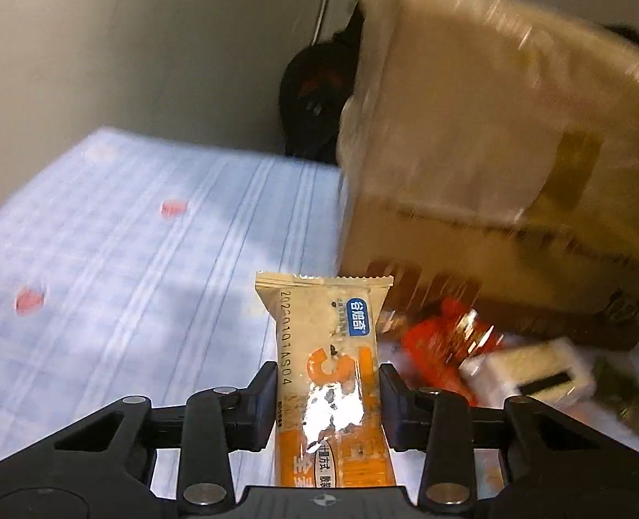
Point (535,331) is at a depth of 30 centimetres.
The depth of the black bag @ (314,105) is 128 centimetres.
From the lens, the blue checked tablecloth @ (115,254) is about 31 centimetres away.
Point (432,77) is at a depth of 19 centimetres.
